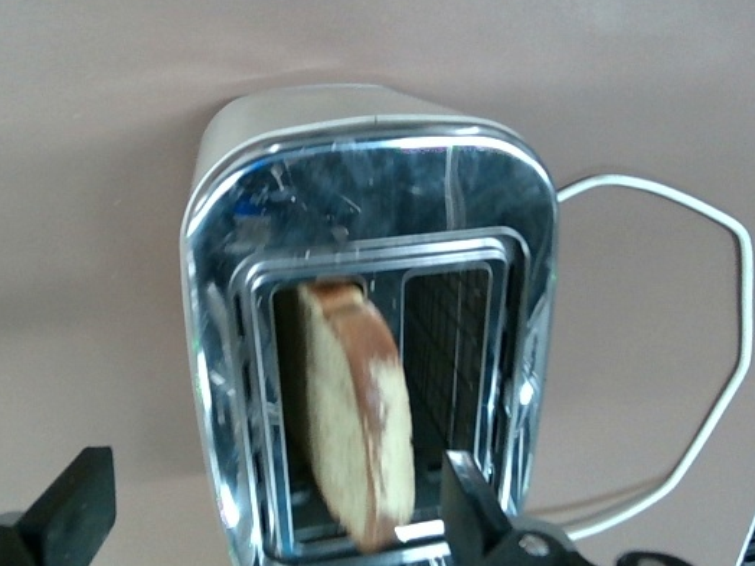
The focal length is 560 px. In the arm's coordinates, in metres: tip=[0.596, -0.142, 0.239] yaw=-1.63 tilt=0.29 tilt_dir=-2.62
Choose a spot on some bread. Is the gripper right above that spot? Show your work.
Bread: pixel (356, 402)
Where the gripper would land: (266, 355)
Offset right in the picture ~ 0.028 m
Offset up in the picture ~ -0.001 m
Picture right, in the arm's axes = (cos(yaw), sin(yaw)) = (cos(-1.63), sin(-1.63)) = (-0.059, -0.998)
Picture up, in the arm's axes = (-sin(yaw), cos(yaw)) = (0.998, -0.059)
Move = offset right * picture right + offset up * picture up = 0.028 * (-0.059, -0.998) + (-0.001) * (0.998, -0.059) = (-0.003, -0.028) m
Target = tip + move = (0.596, -0.142) + (-0.003, -0.028) = (0.593, -0.170) m
Distance to move = sqrt((-0.003)**2 + (-0.028)**2) = 0.028 m
Lined up (within 0.02 m)? 0.028 >= 0.02, so no
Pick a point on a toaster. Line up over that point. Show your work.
Toaster: pixel (395, 193)
Where the gripper would land: (266, 355)
Offset right in the picture ~ 0.049 m
Offset up in the picture ~ 0.064 m
Picture right, in the arm's axes = (cos(yaw), sin(yaw)) = (cos(-1.63), sin(-1.63)) = (-0.059, -0.998)
Picture up, in the arm's axes = (-sin(yaw), cos(yaw)) = (0.998, -0.059)
Move = offset right * picture right + offset up * picture up = 0.049 * (-0.059, -0.998) + 0.064 * (0.998, -0.059) = (0.061, -0.053) m
Target = tip + move = (0.596, -0.142) + (0.061, -0.053) = (0.657, -0.195) m
Distance to move = sqrt(0.061**2 + (-0.053)**2) = 0.081 m
Lined up before moving (within 0.02 m)? 0.081 >= 0.02, so no
